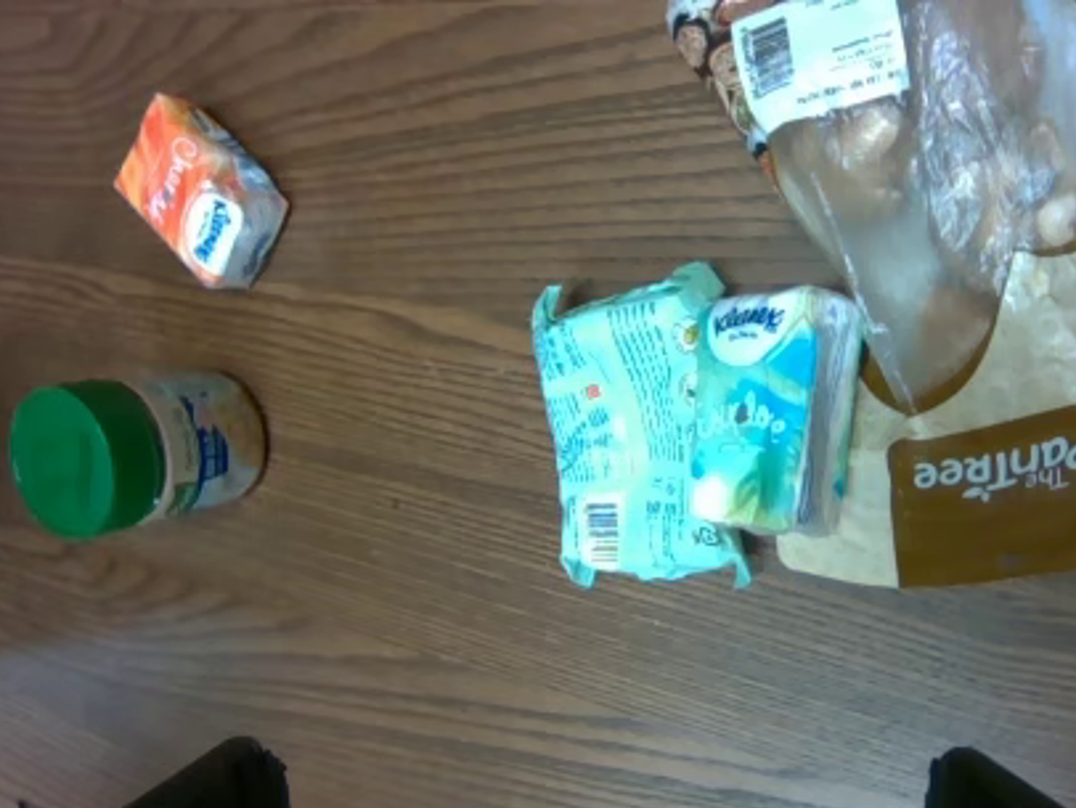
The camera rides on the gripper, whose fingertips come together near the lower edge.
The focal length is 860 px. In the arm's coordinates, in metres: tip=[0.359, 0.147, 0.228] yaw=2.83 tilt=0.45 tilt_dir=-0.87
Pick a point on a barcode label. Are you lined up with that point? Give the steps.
Barcode label: pixel (597, 507)
Going straight down, the gripper lands at: (858, 474)
Error right in the image ≈ -0.100 m
Error up in the image ≈ -0.025 m
Image right, in the arm's axes = (cos(yaw), sin(yaw)) = (cos(2.83), sin(2.83)) = (-0.952, 0.307)
Image up, in the arm's axes = (-sin(yaw), cos(yaw)) = (-0.307, -0.952)
Move = error right * image right + error up * image up = -0.100 * (-0.952, 0.307) + (-0.025) * (-0.307, -0.952) = (0.103, -0.007) m
New position = tip + move = (0.359, 0.147) + (0.103, -0.007) = (0.462, 0.140) m
Distance to move = sqrt(0.103^2 + (-0.007)^2) = 0.103 m
Lined up (within 0.02 m)? 0.103 >= 0.02, so no
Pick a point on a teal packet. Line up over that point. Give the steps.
Teal packet: pixel (616, 348)
Going straight down, the gripper lands at: (858, 474)
Error right in the image ≈ -0.086 m
Error up in the image ≈ 0.036 m
Image right, in the arm's axes = (cos(yaw), sin(yaw)) = (cos(2.83), sin(2.83)) = (-0.952, 0.307)
Image up, in the arm's axes = (-sin(yaw), cos(yaw)) = (-0.307, -0.952)
Move = error right * image right + error up * image up = -0.086 * (-0.952, 0.307) + 0.036 * (-0.307, -0.952) = (0.071, -0.061) m
New position = tip + move = (0.359, 0.147) + (0.071, -0.061) = (0.430, 0.086) m
Distance to move = sqrt(0.071^2 + (-0.061)^2) = 0.094 m
Lined up before moving (within 0.02 m)? 0.094 >= 0.02, so no
